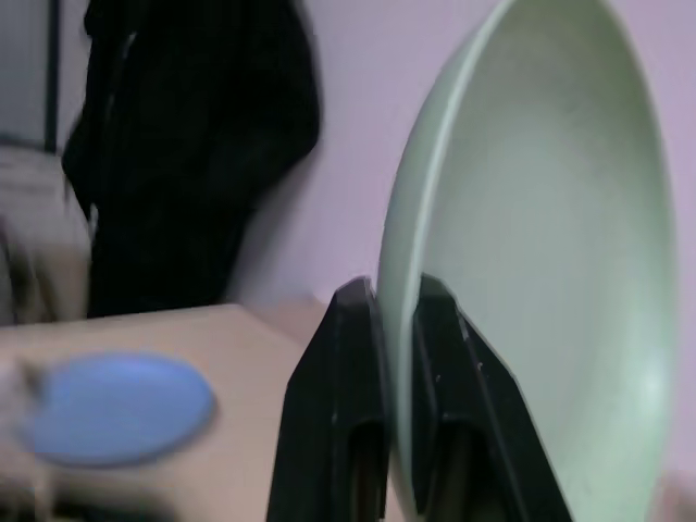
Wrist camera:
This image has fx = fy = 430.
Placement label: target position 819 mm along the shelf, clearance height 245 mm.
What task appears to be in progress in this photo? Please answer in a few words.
Moving dishware with a gripper
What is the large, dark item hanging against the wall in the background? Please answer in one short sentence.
It appears to be a black garment, such as a jacket.
Which is further off, the point at (502, 251) or the point at (604, 163)?
the point at (604, 163)
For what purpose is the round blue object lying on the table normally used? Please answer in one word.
Dining
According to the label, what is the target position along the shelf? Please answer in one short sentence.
The target position is 819 mm along the shelf.
Guess how far the green plate seen at (544, 249) is from the lens.
14.8 centimeters
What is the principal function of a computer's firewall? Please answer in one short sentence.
A firewall monitors network traffic and blocks connections that are not permitted.
